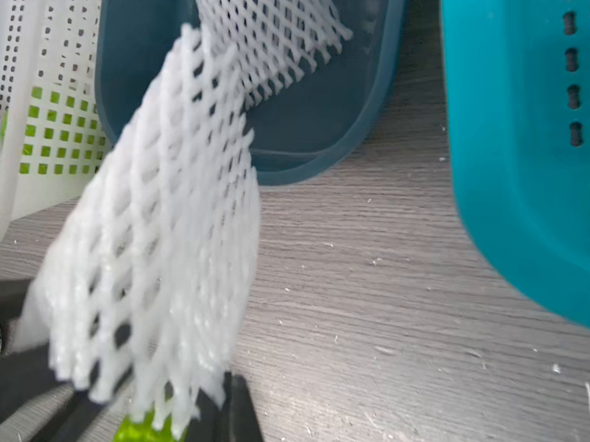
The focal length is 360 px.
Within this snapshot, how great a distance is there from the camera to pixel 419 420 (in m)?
0.208

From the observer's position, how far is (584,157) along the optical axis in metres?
0.174

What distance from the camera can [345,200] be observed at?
21.4 centimetres

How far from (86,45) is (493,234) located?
213 mm

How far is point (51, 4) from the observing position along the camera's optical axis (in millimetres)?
155

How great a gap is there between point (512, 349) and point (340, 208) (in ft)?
0.321

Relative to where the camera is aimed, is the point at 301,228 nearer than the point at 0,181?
No

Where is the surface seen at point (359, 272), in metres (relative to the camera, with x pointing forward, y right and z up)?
(0.214, 0.033, -0.026)

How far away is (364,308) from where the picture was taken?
0.704 feet

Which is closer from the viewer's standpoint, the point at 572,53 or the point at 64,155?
the point at 572,53

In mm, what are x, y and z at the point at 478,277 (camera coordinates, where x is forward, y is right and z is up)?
(195, 85, -24)

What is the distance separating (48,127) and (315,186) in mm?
163

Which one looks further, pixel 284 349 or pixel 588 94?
pixel 284 349

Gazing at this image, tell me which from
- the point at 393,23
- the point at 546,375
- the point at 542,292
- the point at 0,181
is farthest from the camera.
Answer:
the point at 546,375

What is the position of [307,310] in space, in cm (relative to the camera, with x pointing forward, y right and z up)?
(22.6, 0.5, -4.9)

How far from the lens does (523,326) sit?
0.191m

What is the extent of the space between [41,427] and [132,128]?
0.238ft

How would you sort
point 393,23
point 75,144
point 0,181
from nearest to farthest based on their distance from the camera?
point 393,23, point 0,181, point 75,144

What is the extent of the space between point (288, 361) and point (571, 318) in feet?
0.538

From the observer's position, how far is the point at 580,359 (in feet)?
0.606

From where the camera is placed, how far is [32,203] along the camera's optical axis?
0.192 m

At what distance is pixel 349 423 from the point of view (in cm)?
22.1

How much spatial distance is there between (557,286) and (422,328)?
0.118 m
